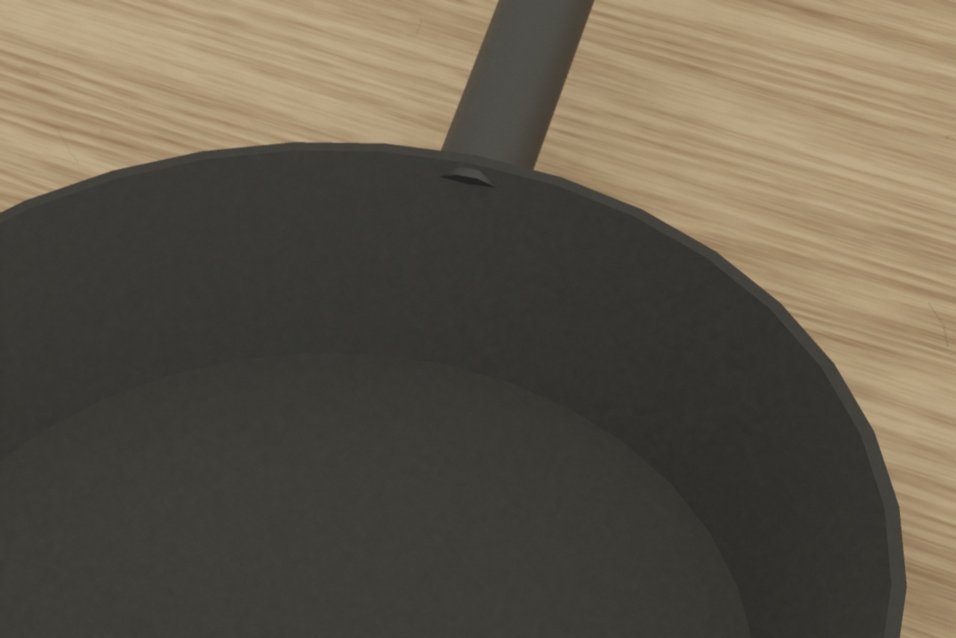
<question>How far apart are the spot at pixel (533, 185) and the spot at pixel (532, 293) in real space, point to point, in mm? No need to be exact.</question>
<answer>The 3D distance between the spot at pixel (533, 185) and the spot at pixel (532, 293) comes to 25 millimetres.</answer>
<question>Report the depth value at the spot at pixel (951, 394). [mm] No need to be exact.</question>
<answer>The spot at pixel (951, 394) appears at a camera distance of 665 millimetres.</answer>
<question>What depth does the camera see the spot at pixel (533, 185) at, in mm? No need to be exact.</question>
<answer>The image puts the spot at pixel (533, 185) at a depth of 652 millimetres.</answer>
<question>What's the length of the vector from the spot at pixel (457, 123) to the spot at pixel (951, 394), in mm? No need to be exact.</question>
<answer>The segment joining the spot at pixel (457, 123) and the spot at pixel (951, 394) has a length of 129 millimetres.</answer>
